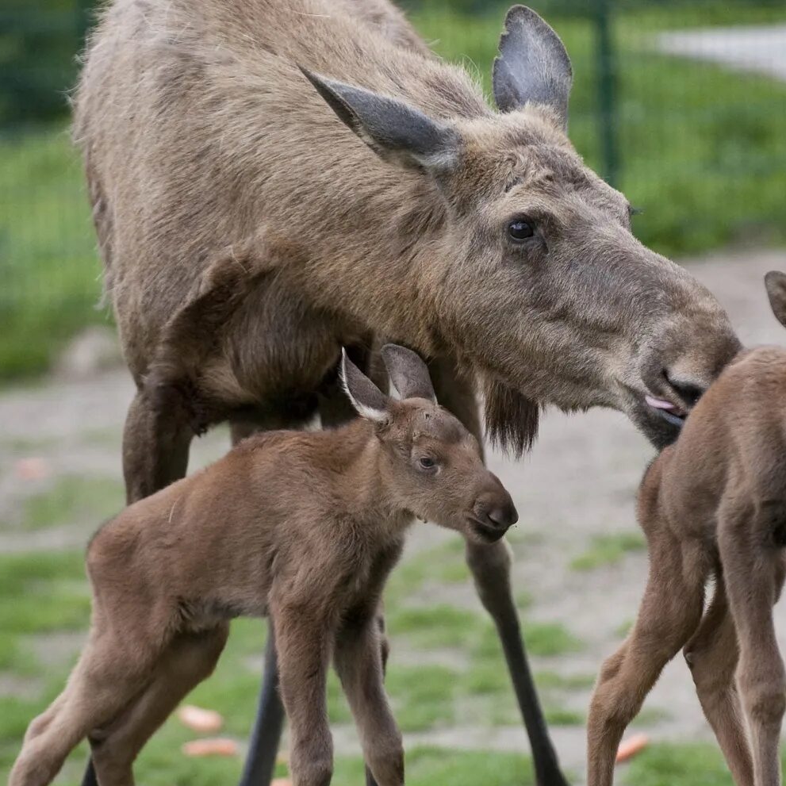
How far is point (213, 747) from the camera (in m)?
17.969
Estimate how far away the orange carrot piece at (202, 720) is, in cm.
1873.4
